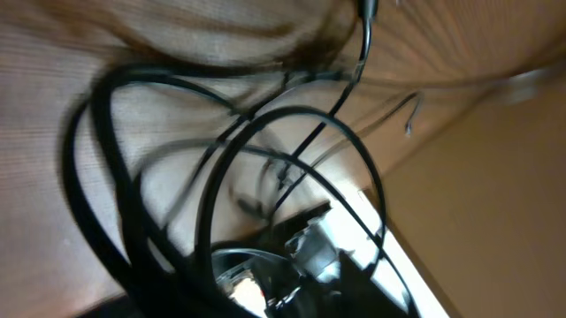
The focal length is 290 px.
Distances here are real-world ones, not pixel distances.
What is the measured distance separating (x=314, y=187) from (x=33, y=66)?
0.327 metres

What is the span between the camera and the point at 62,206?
11.7cm

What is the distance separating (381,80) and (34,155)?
0.620 ft

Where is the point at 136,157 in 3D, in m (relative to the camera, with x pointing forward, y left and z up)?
(0.117, 0.060, 0.001)

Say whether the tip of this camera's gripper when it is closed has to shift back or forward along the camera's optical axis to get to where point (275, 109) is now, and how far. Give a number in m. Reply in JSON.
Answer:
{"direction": "forward", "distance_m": 0.054}

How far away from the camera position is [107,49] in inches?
2.93

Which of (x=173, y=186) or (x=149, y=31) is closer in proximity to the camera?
(x=149, y=31)

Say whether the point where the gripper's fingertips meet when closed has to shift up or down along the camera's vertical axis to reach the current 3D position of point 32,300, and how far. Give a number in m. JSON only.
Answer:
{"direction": "down", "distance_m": 0.054}

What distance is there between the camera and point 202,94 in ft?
0.358

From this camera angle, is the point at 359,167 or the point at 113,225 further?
the point at 359,167

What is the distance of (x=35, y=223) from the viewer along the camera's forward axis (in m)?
0.116

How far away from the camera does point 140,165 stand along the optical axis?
122mm

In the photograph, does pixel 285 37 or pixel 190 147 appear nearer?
pixel 285 37

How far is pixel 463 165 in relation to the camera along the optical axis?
0.688 m

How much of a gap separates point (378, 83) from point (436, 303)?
0.804 meters

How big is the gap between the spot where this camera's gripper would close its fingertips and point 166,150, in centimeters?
6.9

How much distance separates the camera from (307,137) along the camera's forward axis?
0.672ft

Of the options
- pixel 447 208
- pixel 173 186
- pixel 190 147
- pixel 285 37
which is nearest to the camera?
pixel 285 37

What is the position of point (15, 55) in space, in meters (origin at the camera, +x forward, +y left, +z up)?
(0.064, 0.060, 0.023)

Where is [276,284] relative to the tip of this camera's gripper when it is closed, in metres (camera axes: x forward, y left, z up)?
(0.321, 0.010, -0.148)

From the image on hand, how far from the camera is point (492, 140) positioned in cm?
64.5

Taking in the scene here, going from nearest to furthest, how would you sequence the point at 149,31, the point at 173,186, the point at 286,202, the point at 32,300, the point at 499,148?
1. the point at 149,31
2. the point at 173,186
3. the point at 32,300
4. the point at 286,202
5. the point at 499,148

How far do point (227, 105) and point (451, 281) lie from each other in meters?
0.829

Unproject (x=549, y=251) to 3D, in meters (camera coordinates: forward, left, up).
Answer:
(0.595, -0.556, -0.192)

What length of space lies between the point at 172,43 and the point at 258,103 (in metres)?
0.057

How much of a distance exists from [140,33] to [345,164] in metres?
0.304

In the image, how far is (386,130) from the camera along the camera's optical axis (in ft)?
1.089
